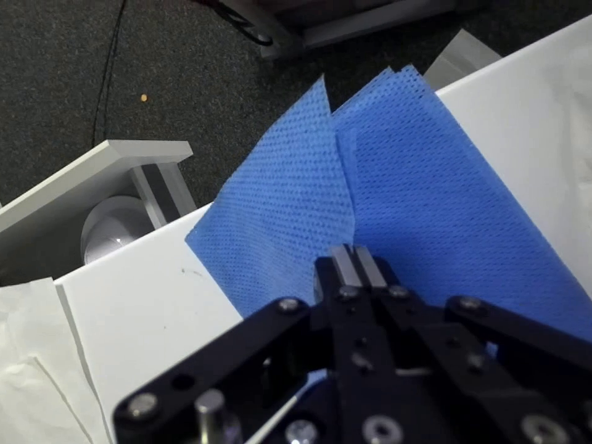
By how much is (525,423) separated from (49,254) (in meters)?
0.695

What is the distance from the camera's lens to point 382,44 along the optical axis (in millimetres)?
1114

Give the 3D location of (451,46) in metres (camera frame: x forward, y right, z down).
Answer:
(1.077, 0.383, -0.436)

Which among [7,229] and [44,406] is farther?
[7,229]

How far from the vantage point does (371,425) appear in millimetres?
72

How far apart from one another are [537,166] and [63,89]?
1.549 m

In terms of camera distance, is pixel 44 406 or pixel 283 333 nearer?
pixel 283 333

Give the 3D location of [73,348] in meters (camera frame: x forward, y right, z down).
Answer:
(0.375, -0.204, 0.117)

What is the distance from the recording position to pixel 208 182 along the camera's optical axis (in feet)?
4.308

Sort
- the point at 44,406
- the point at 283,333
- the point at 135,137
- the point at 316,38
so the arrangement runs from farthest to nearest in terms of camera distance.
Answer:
the point at 135,137 → the point at 316,38 → the point at 44,406 → the point at 283,333

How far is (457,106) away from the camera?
0.263 meters

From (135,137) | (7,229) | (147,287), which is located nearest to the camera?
(147,287)

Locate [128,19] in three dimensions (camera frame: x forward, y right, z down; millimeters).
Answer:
(1296, -528, -639)

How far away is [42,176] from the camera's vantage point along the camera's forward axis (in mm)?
1496

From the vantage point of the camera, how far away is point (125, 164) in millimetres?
453

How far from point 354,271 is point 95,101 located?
1.480m

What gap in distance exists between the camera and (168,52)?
1.277m

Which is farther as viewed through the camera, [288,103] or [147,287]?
[288,103]

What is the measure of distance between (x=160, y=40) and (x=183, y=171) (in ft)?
1.332

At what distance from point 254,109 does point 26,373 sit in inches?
38.38

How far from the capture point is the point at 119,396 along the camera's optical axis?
0.376 metres

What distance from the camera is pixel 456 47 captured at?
3.525 feet

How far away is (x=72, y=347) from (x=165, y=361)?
0.097 meters
